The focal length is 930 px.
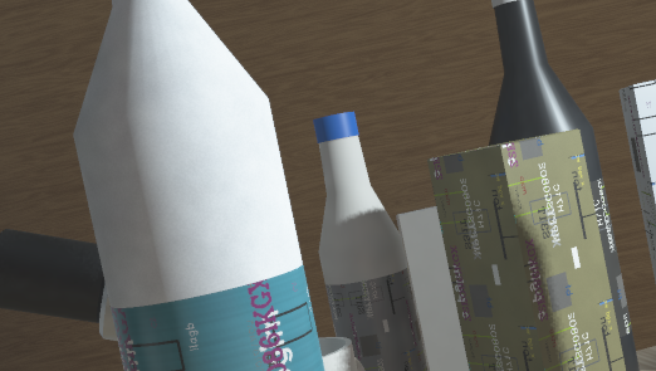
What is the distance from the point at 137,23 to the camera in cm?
40.1

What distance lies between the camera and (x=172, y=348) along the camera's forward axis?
15.13 inches

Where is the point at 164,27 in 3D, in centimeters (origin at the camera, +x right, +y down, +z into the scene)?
(-7.0, -6.8, 40.0)

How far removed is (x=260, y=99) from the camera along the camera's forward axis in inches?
16.12

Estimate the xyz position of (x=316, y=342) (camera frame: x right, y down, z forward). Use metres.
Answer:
(-0.005, 0.071, 0.418)

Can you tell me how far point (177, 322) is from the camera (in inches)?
15.08

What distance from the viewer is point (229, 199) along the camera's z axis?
38.7cm

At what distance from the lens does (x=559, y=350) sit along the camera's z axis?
53.0cm

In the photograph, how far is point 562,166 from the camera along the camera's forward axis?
0.544 m

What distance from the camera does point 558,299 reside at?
0.533 m

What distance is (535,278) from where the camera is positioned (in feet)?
1.723
